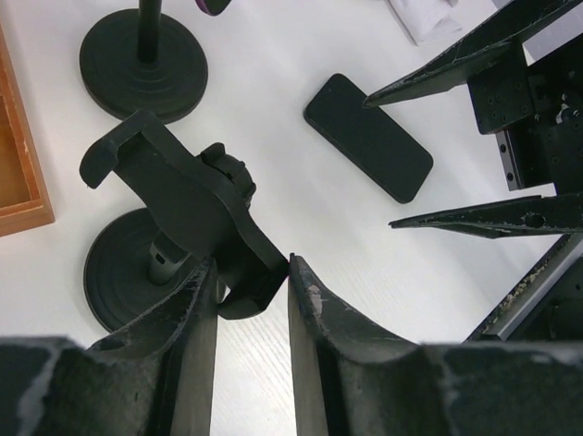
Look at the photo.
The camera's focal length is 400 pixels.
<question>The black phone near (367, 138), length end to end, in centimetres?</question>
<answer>about 14.6 cm</answer>
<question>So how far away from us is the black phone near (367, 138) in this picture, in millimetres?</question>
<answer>about 415 mm</answer>
